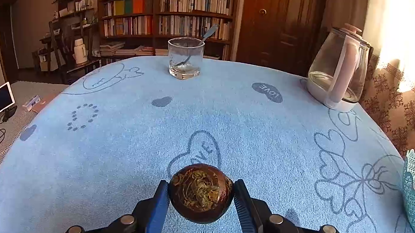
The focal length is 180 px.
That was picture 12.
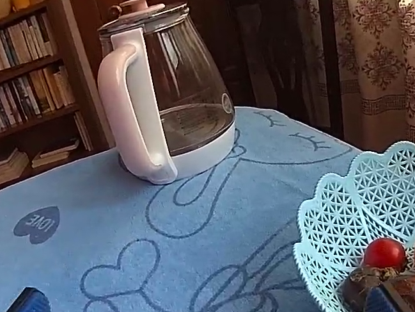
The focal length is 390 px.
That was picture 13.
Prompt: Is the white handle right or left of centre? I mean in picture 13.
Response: Left.

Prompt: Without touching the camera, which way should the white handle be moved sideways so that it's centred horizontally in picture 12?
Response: Left.

